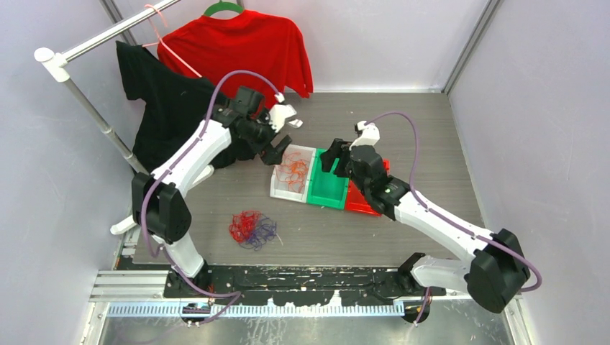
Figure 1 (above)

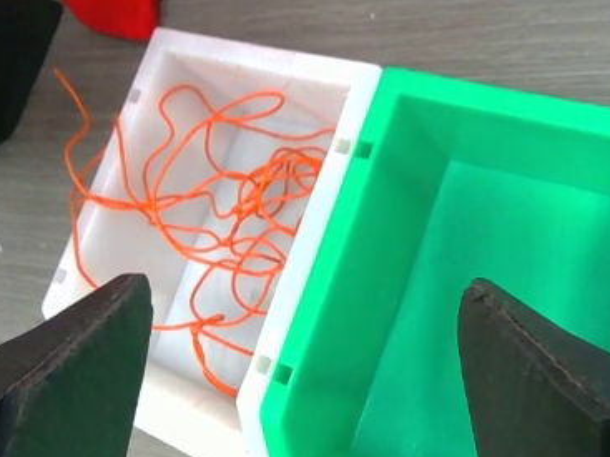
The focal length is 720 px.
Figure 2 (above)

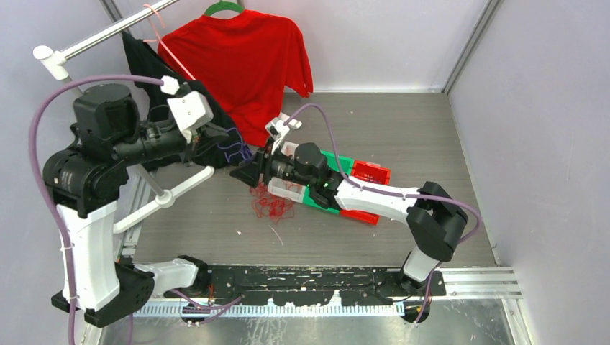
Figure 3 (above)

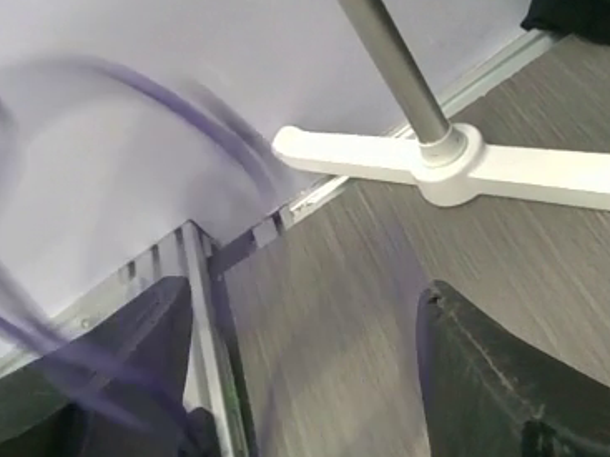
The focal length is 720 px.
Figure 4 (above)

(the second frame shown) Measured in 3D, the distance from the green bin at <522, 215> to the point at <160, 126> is 17 centimetres.
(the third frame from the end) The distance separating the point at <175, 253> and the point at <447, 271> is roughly 14 centimetres.
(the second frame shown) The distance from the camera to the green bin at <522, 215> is 32 centimetres.
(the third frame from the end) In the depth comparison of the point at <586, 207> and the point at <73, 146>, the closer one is the point at <586, 207>.
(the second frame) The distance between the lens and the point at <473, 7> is 35 centimetres.
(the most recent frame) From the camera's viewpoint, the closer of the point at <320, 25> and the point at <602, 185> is the point at <602, 185>.
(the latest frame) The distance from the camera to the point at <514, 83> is 54 centimetres.
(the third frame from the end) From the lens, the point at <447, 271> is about 33 centimetres away.
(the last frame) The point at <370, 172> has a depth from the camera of 57 centimetres.
